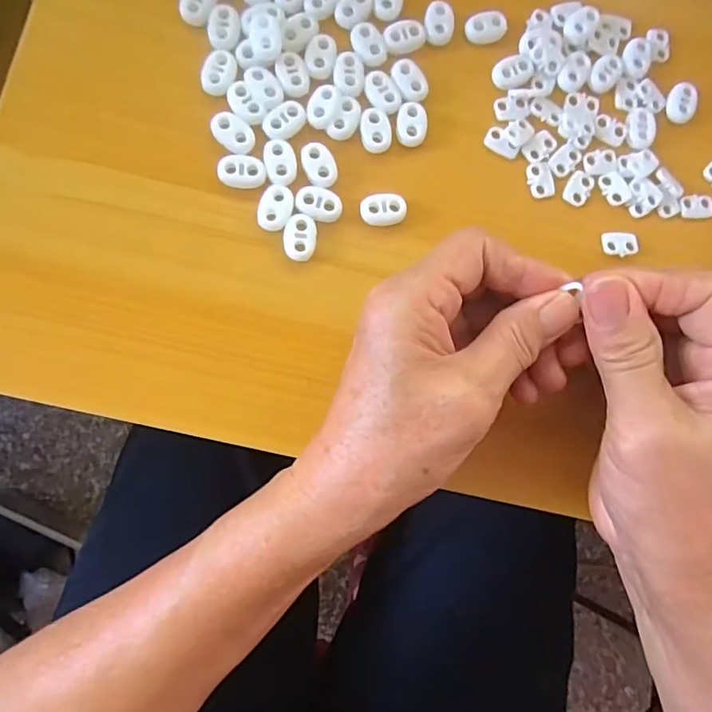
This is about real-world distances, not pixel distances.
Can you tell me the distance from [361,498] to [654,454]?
10.6cm

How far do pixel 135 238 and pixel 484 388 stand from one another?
0.175 m

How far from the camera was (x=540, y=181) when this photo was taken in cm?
27.7

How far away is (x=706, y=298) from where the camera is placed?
0.197 m

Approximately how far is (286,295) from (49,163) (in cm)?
12.7

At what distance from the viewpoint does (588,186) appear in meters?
0.280

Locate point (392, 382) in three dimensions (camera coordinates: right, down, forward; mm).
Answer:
(13, 10, 194)

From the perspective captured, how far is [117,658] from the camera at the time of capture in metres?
0.201

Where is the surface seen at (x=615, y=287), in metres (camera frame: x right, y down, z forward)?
(0.098, -0.026, 0.203)

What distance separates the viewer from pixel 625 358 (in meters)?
0.203

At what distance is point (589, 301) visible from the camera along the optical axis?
0.207 meters

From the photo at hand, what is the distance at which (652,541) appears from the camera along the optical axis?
0.654 feet

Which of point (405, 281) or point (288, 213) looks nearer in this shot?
point (405, 281)

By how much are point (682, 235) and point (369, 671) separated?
1.101 ft

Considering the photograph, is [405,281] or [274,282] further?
[274,282]

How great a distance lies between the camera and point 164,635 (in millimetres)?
200

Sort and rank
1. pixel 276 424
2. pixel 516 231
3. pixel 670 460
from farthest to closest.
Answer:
pixel 516 231 > pixel 276 424 > pixel 670 460

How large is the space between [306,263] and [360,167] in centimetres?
5.7

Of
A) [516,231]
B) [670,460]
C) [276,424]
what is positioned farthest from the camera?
[516,231]

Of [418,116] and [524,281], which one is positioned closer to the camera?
[524,281]

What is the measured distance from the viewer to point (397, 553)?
15.59 inches

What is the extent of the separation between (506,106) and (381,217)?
3.62 inches

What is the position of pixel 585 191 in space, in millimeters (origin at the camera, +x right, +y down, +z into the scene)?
(119, -86, 279)
